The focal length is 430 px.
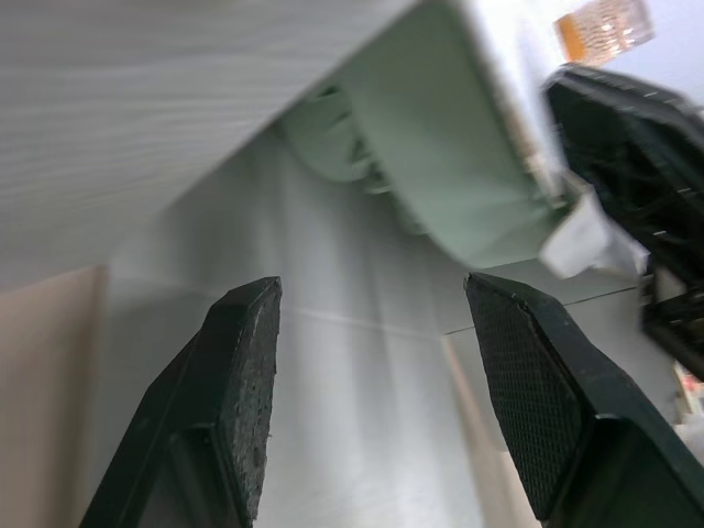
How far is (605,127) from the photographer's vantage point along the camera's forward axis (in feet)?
0.363

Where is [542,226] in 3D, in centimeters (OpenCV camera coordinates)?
(3.9, -0.8, 8.9)

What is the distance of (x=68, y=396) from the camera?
0.076 meters

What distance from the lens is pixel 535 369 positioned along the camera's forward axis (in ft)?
0.225

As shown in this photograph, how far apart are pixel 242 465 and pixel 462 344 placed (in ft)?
0.522

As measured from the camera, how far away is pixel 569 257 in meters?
0.096

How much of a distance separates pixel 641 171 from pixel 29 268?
0.138 metres

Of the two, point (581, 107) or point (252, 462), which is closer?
point (252, 462)

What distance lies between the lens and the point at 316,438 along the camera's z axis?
0.389 ft

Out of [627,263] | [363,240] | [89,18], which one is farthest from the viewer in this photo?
[363,240]

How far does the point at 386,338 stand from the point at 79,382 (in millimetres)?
105

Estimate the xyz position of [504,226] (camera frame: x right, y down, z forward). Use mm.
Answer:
(32, -8, 92)

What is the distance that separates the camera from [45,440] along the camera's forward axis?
72mm

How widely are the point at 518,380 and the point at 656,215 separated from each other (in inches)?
2.94

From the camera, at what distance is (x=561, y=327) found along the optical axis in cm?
7.0

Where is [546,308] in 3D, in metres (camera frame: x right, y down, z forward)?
(0.034, 0.008, 0.076)

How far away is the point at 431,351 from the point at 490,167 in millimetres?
121

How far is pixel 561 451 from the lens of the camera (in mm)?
62

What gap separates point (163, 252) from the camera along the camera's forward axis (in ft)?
0.312

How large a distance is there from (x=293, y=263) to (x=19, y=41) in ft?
0.309

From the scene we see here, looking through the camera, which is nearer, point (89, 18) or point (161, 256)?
point (89, 18)

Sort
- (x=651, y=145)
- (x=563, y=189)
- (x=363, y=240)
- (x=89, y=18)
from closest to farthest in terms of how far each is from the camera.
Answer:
(x=89, y=18) < (x=563, y=189) < (x=651, y=145) < (x=363, y=240)

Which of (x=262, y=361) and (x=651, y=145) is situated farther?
(x=651, y=145)
